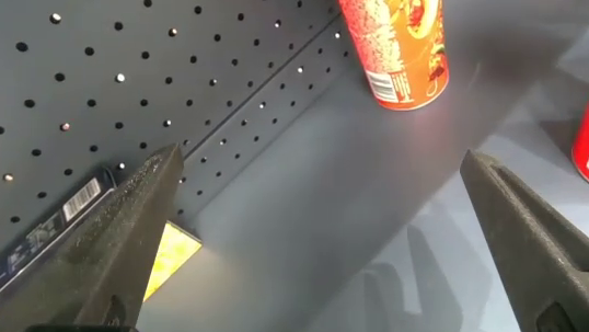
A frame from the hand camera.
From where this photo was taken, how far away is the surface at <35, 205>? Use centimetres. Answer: 25.6 cm
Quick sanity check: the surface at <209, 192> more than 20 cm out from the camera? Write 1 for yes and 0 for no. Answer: 1
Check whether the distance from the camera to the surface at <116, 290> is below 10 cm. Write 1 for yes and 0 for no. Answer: 1
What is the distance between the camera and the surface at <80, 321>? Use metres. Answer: 0.065 m
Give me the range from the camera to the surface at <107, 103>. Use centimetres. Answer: 25.5 cm
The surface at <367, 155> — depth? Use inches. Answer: 11.9 in
